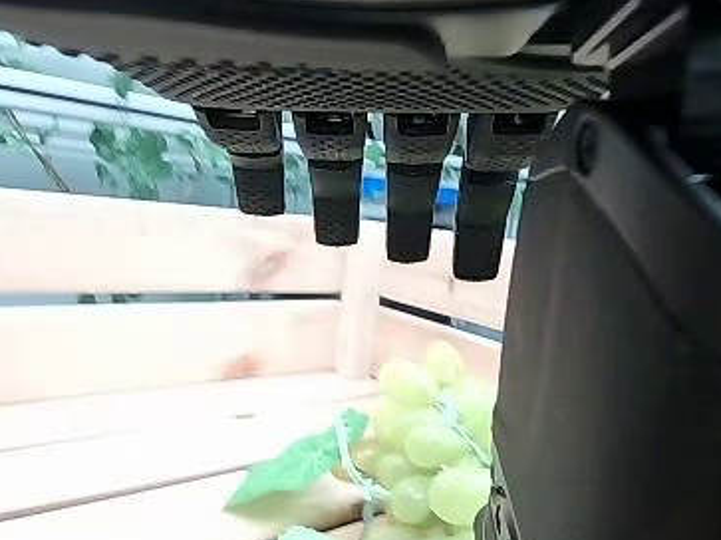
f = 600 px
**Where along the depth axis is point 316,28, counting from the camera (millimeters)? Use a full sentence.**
Point 316,28 sits 55 millimeters from the camera.

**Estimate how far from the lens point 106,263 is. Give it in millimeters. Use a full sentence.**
The z-distance from the camera to point 106,263 is 357 millimeters.

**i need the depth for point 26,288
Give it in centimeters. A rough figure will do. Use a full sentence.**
From where the picture was taken, point 26,288 is about 33 centimeters away.

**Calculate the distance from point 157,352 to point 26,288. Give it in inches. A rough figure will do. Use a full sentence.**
Point 157,352 and point 26,288 sit about 3 inches from each other.

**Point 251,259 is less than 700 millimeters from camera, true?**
yep

